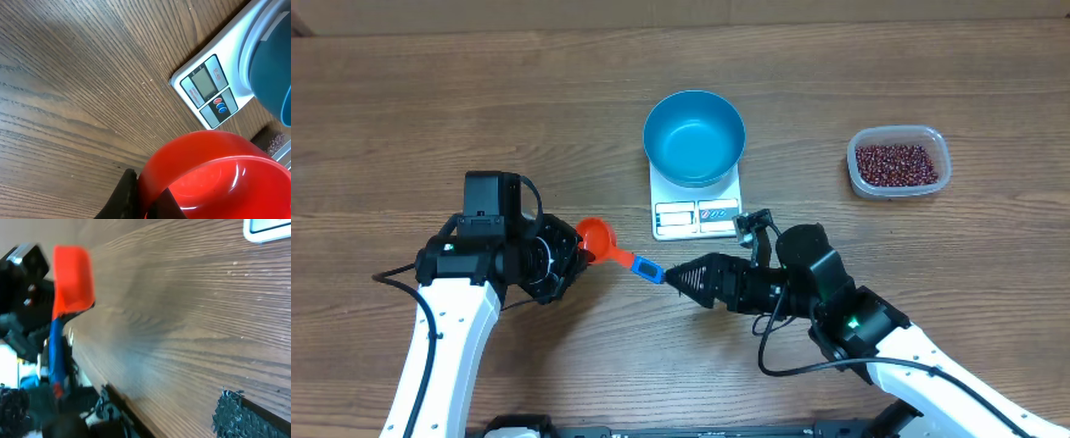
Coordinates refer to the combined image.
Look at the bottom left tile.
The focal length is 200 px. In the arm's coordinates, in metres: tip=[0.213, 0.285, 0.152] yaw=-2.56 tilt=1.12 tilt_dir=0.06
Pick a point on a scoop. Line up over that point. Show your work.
Scoop: at (73, 277)
Spot straight below the gripper: (283, 371)
Offset right in the picture ~ -0.083 m
Offset up in the picture ~ 0.080 m
Picture right, in the arm's axes = (cos(yaw), sin(yaw)) = (cos(-2.56), sin(-2.56)) = (-0.836, -0.549)
Picture up, in the arm's axes = (-sin(yaw), cos(yaw)) = (0.549, -0.836)
Move = offset right * picture right + offset up * picture up = -0.083 * (-0.836, -0.549) + 0.080 * (0.549, -0.836) = (0.113, -0.021) m
Goal = tip + move = (0.213, 0.285) + (0.113, -0.021) = (0.326, 0.264) m
Length of the move = sqrt(0.113**2 + (-0.021)**2) = 0.115 m
Lined up before moving (within 0.02 m)? 0.115 >= 0.02, so no
